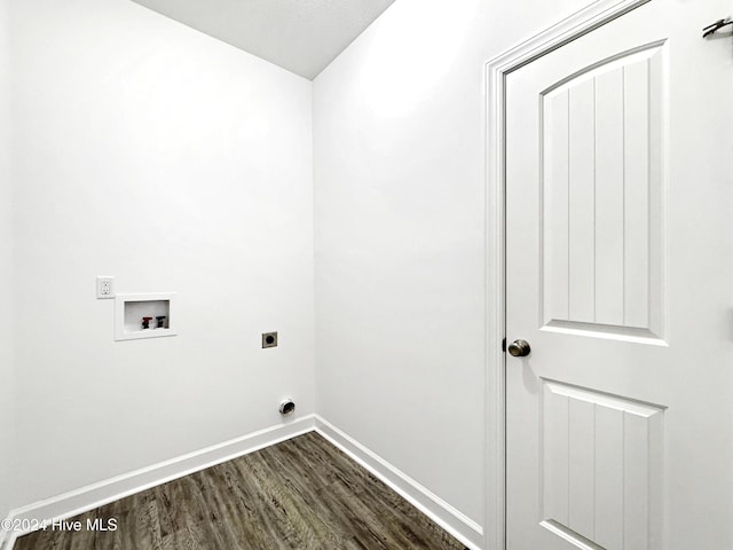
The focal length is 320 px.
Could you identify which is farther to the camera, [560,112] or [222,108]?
[222,108]

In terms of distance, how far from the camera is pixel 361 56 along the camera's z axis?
6.58 feet

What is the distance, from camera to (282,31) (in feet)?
6.52

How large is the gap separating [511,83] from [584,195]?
55 centimetres

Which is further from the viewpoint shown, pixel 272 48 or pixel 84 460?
pixel 272 48

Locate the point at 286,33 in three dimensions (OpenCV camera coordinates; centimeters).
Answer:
(-49, -149, 200)

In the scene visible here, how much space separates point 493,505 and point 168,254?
208cm

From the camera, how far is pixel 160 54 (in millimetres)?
1875

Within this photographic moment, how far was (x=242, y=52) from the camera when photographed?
2.16m

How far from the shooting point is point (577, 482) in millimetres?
1110

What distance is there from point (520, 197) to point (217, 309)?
1846 millimetres

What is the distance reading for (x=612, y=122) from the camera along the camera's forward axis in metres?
1.02

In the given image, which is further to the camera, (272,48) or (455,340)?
(272,48)

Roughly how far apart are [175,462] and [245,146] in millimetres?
2016

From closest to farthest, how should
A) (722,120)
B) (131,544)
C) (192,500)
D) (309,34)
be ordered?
(722,120) → (131,544) → (192,500) → (309,34)

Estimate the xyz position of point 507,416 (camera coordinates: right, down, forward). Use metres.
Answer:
(0.57, 0.57, 1.30)

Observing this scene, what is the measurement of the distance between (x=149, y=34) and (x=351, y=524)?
2.82m

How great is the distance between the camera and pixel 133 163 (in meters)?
1.79

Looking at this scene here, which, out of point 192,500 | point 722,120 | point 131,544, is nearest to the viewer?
point 722,120

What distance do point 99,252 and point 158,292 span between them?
35 centimetres

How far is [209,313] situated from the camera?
6.74 feet

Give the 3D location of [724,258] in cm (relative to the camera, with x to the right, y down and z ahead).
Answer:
(94, -4, 85)

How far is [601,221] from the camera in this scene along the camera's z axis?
1050mm
